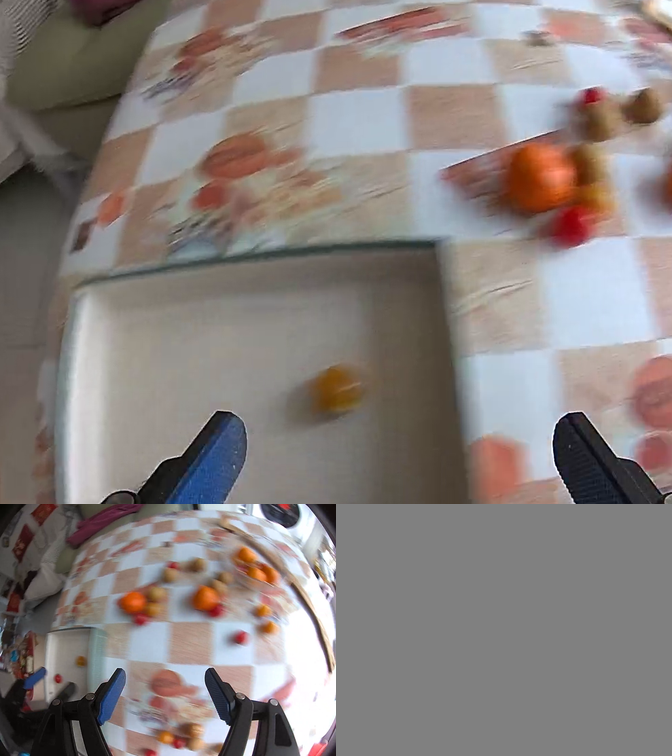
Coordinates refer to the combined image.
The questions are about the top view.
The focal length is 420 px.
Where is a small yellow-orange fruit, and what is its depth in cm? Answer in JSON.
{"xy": [338, 388], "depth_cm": 17.8}
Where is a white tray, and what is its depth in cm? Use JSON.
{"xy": [190, 331], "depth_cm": 21.0}
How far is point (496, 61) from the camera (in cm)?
27.6
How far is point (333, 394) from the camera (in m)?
0.18
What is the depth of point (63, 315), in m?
0.22
